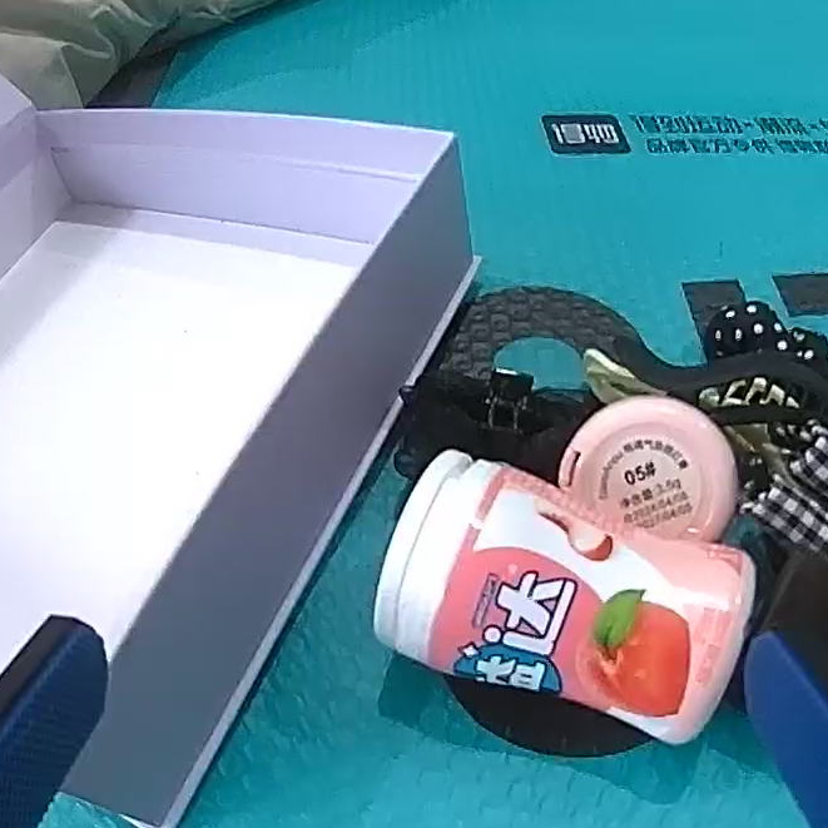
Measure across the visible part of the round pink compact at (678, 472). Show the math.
True span ≈ 4.8 cm
Opposite edges: (573, 438), (739, 493)
Apparent span = sqrt((739 - 573)^2 + (493 - 438)^2) = 175 px
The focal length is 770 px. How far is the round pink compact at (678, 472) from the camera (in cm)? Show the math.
Depth = focal length * true span / apparent span = 770 * 4.8 / 175 = 21.1 cm
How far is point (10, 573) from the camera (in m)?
0.225
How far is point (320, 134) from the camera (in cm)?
26.8
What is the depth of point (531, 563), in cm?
16.5
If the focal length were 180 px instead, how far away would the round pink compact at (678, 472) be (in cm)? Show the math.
Depth = focal length * true span / apparent span = 180 * 4.8 / 175 = 4.9 cm
